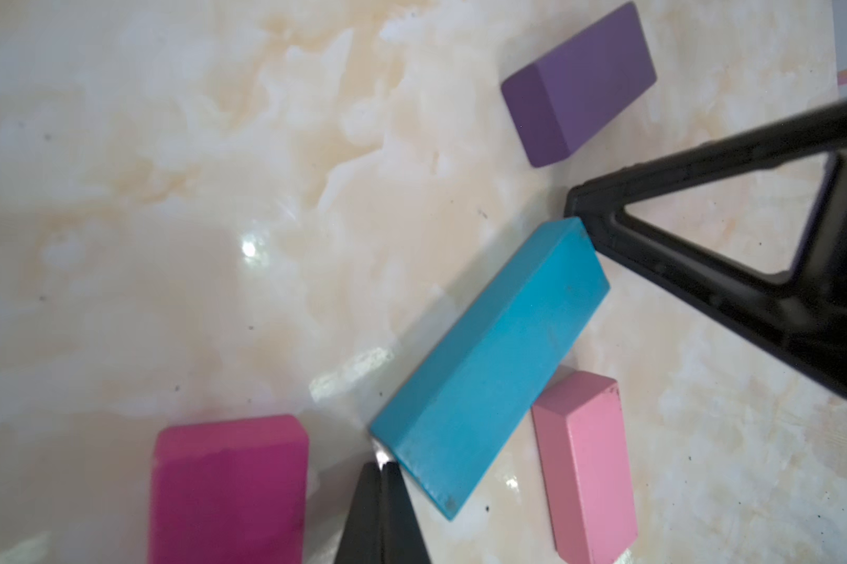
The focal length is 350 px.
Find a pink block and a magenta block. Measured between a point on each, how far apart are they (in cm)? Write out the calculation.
Pink block: pixel (587, 467), depth: about 11.7 cm
Magenta block: pixel (227, 510), depth: about 6.8 cm
Gap across the image: about 9.9 cm
Depth gap = 11.7 - 6.8 = 4.9 cm
Total distance = sqrt(gap across the image^2 + depth gap^2) = sqrt(9.9^2 + 4.9^2) = 11.0 cm
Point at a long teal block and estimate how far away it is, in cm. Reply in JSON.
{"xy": [494, 358], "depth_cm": 9.6}
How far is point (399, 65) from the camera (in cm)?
10.0
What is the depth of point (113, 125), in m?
0.071
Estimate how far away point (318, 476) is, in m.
0.091
